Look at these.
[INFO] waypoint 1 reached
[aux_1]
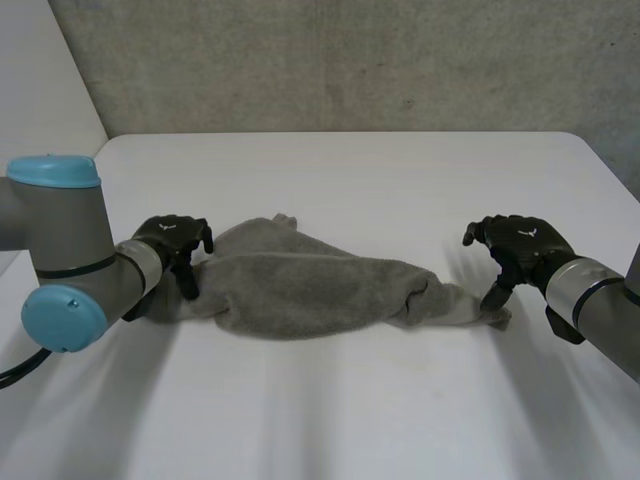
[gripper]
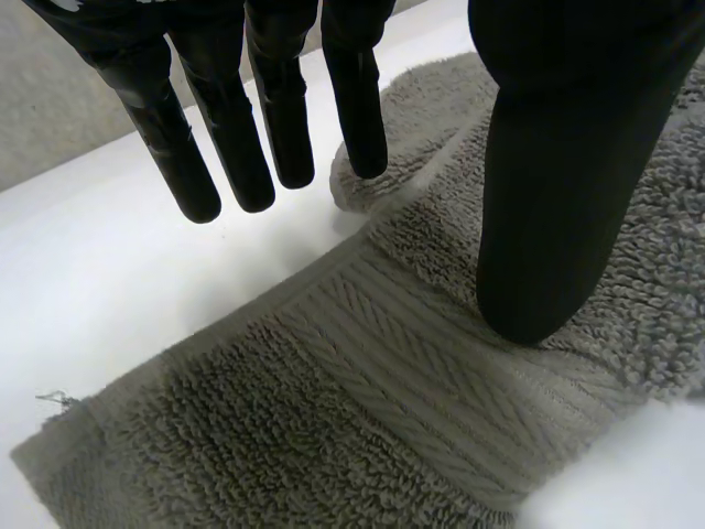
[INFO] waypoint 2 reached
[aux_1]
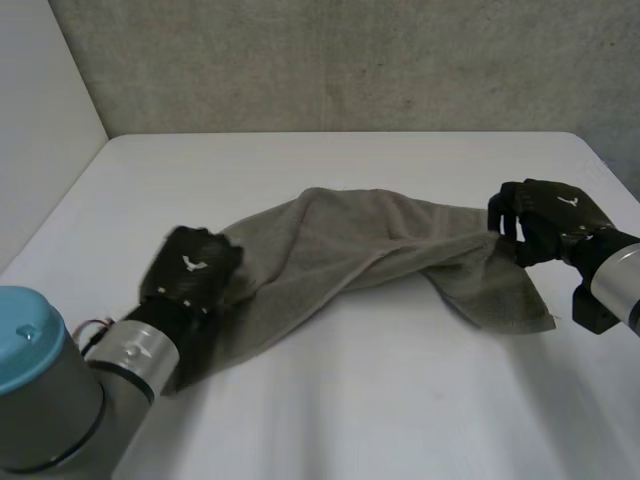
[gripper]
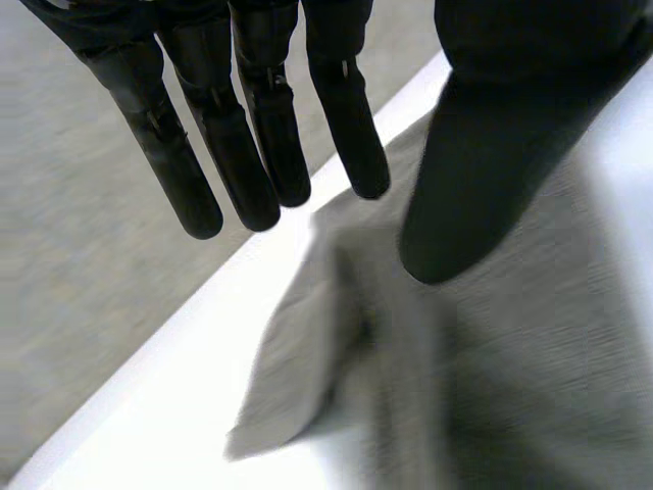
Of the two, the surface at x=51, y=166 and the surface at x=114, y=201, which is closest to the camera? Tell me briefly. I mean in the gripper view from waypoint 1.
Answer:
It's the surface at x=114, y=201.
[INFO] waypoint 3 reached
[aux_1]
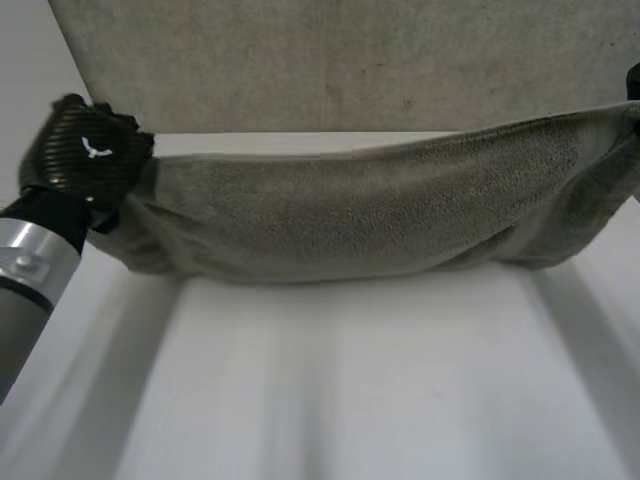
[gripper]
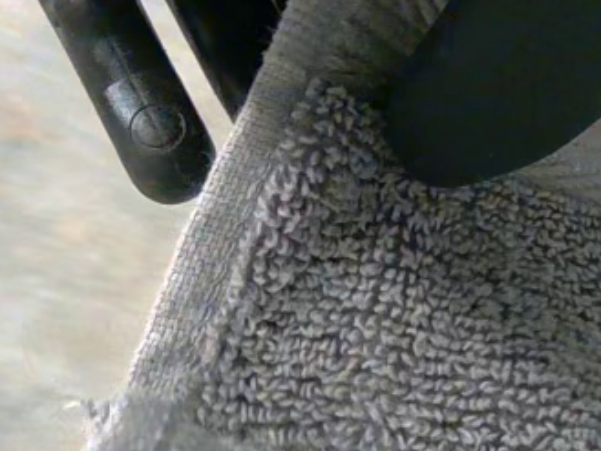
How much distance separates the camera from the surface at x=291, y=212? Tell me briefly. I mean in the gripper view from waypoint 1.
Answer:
I'd estimate 330 mm.
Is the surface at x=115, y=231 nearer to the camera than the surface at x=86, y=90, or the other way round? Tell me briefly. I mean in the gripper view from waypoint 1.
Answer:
That's the surface at x=115, y=231.
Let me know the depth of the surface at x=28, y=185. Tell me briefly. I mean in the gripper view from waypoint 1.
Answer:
It's roughly 509 mm from the lens.
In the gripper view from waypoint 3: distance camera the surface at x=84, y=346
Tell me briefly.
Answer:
It's about 661 mm away.
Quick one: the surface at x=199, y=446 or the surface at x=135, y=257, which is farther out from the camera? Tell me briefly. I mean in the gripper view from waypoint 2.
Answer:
The surface at x=135, y=257 is the farther one.
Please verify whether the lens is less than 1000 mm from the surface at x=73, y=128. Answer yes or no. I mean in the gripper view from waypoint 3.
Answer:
Yes
